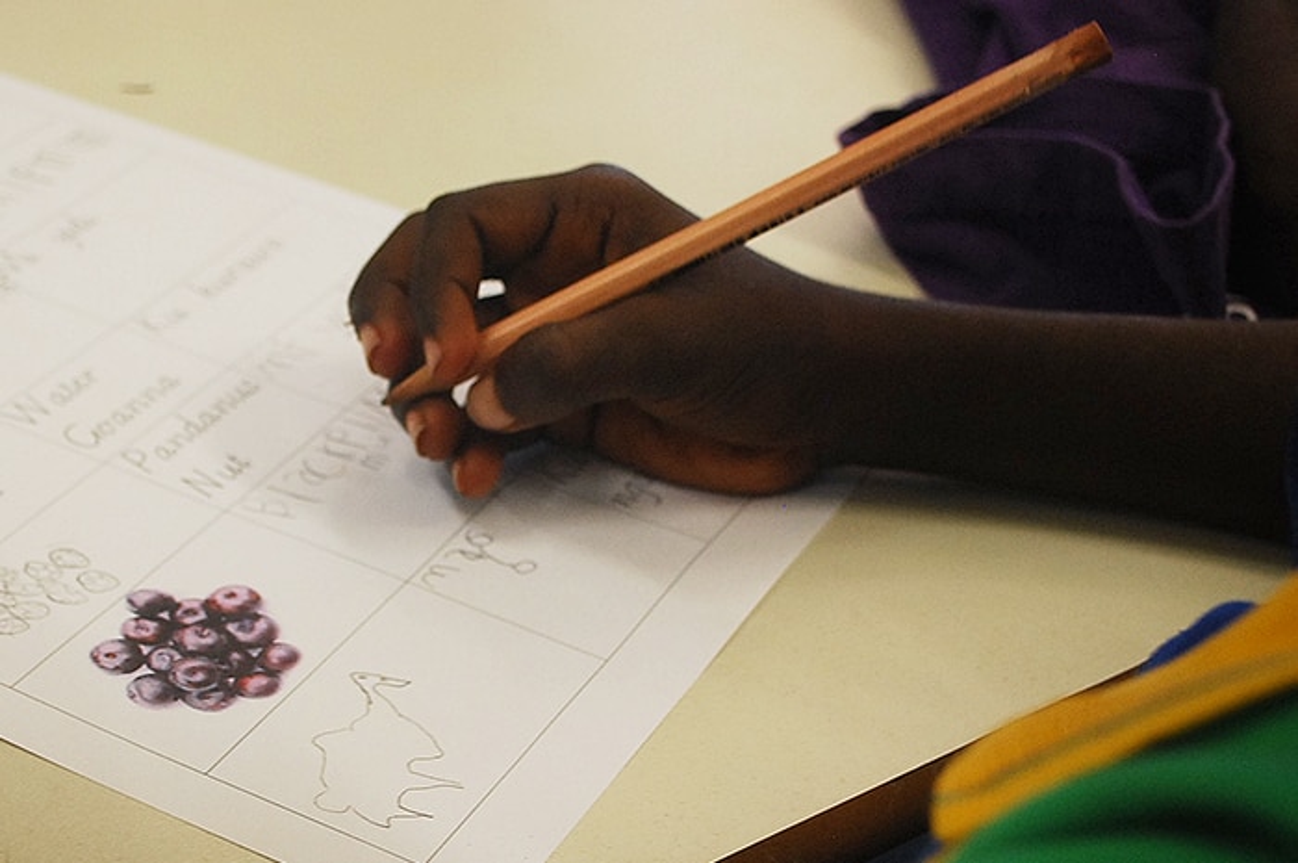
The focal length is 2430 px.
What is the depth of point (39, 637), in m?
0.463
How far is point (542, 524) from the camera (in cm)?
50.6
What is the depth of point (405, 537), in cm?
49.7
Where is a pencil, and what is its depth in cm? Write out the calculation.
Pixel: (796, 195)
Edge pixels: (384, 401), (1102, 39)
Apparent span = sqrt((1102 - 384)^2 + (401 - 39)^2) = 804 px
Real span ≈ 16.0 cm
Distance from the camera = focal length * real span / apparent span = 2430 * 16.0 / 804 = 48.4 cm
